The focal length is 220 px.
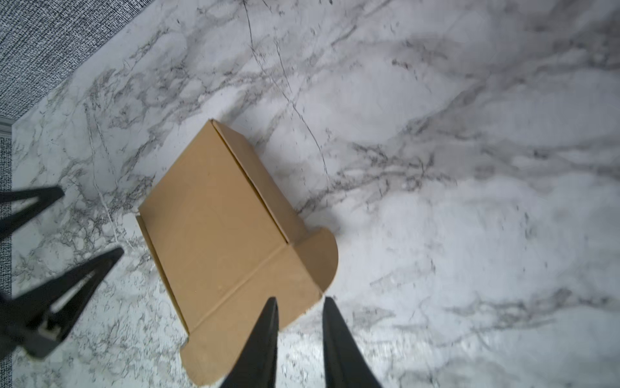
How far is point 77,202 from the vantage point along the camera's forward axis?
1.371 ft

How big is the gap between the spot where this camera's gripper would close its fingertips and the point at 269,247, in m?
0.098

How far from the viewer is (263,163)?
0.873ft

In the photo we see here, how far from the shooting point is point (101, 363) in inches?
13.86

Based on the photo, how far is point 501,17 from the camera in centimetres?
18.7

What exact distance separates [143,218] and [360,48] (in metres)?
0.310

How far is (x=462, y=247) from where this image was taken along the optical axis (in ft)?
0.603

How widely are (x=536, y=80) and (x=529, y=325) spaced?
0.179m

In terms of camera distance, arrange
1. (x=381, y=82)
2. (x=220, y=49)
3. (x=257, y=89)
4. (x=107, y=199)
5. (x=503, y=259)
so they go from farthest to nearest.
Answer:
(x=107, y=199) → (x=220, y=49) → (x=257, y=89) → (x=381, y=82) → (x=503, y=259)

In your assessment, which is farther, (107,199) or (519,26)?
(107,199)

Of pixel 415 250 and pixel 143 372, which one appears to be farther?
pixel 143 372

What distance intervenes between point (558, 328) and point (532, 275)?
36 mm

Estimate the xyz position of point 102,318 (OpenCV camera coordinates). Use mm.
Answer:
(-333, 202, 361)

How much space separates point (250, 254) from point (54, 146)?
0.584 metres

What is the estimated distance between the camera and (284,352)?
9.29 inches

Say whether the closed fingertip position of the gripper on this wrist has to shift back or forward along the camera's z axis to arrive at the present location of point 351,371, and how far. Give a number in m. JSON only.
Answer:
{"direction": "back", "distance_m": 0.036}

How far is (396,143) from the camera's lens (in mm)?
211

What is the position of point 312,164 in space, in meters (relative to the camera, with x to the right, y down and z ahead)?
(0.012, -0.024, 0.242)

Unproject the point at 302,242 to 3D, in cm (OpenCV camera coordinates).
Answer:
(0.0, 4.4, 19.1)

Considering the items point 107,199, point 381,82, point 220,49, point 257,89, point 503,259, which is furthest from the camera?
point 107,199

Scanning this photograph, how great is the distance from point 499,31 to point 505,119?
0.238ft

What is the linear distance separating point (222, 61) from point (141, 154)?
19.7 centimetres

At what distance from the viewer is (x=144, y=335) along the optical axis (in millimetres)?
320

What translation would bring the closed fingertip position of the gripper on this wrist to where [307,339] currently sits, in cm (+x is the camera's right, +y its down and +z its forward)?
(0.5, 9.7, 13.2)

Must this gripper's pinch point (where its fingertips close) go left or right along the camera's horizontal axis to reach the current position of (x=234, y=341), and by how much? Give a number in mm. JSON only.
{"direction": "left", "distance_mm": 61}

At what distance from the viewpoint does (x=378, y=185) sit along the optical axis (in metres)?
0.214

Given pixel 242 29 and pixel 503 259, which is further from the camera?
pixel 242 29
